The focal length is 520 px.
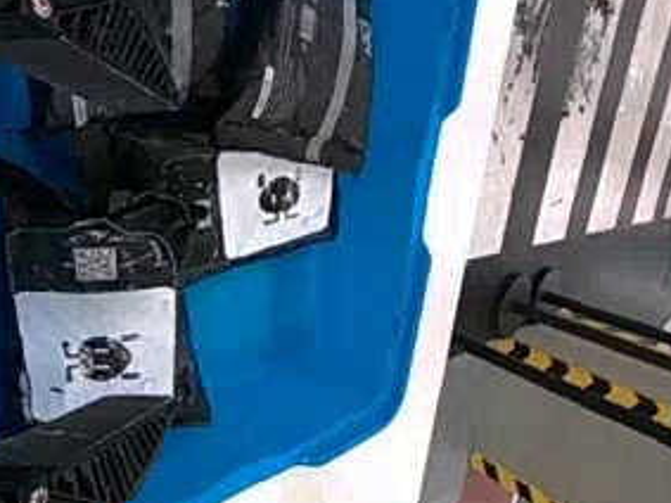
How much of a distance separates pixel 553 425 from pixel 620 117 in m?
1.767

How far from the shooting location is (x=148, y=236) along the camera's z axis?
0.633ft

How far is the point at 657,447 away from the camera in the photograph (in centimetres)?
198.6

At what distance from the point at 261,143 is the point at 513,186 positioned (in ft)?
6.809

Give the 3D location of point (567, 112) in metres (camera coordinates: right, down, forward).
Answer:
(1.081, -0.646, 2.321)

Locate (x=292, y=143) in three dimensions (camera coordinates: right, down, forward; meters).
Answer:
(-0.020, -0.052, 0.249)

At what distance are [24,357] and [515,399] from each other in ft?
8.259

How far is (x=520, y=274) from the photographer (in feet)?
7.921

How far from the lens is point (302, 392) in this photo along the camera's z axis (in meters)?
0.325

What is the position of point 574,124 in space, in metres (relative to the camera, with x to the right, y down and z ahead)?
(1.161, -0.616, 2.419)

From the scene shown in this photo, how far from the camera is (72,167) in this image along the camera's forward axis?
0.217m

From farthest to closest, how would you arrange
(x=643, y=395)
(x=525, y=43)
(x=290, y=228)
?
(x=643, y=395) → (x=525, y=43) → (x=290, y=228)

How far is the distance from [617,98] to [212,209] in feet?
10.026

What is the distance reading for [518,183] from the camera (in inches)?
85.54

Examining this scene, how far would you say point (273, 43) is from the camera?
8.75 inches

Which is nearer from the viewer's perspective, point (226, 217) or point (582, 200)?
point (226, 217)

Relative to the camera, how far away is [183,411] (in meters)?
0.249

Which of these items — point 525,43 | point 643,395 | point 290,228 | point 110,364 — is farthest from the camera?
point 643,395

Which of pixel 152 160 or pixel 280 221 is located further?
pixel 280 221

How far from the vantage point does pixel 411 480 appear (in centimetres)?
54.1

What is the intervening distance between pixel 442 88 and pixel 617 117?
302.9 centimetres

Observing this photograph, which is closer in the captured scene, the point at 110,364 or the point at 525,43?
the point at 110,364

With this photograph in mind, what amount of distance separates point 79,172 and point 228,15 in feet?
0.309
